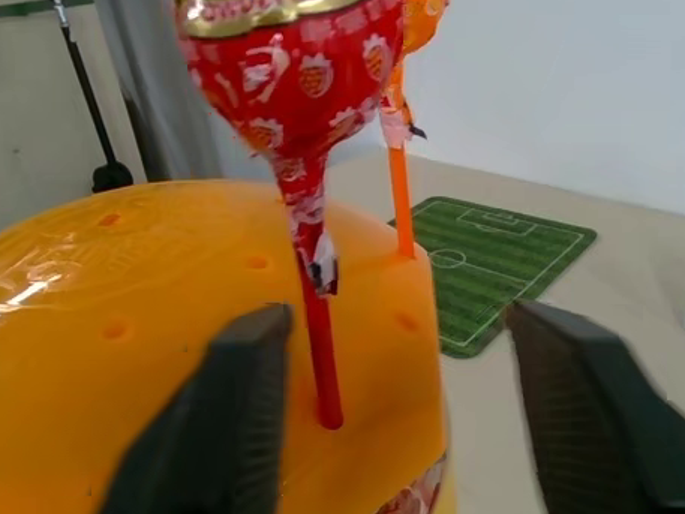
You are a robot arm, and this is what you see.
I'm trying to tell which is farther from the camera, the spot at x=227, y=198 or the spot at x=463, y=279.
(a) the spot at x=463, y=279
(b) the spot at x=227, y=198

(a)

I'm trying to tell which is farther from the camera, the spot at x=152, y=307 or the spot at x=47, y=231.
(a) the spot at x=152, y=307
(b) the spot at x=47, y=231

(b)

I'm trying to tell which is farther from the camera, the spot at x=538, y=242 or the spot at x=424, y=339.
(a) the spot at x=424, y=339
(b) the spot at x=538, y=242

(b)

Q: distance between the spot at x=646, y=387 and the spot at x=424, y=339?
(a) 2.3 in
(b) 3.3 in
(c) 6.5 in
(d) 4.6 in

(a)

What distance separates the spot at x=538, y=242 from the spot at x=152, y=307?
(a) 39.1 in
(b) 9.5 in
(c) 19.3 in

(c)

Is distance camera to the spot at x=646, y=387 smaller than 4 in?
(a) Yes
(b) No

(a)

